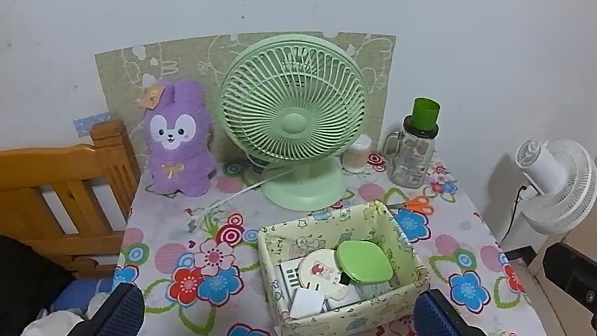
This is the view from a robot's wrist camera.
Prompt: Of right or left, which half of the picture contains the green lid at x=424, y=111?
a) right
b) left
Response: a

Prompt: If the purple plush rabbit were knocked straight sideways toward the farther of the photo's left and right edges, which edge would it head for, right or left?
a) right
b) left
Response: a

Prompt: If the left and right halves of the photo were swapped, would the purple plush rabbit end up in the left half?
a) no
b) yes
Response: a

Prompt: If you scanned the image starting at its left edge, which would you reach last, the green lid or the mint-green desk fan?
a) the green lid
b) the mint-green desk fan
Response: a

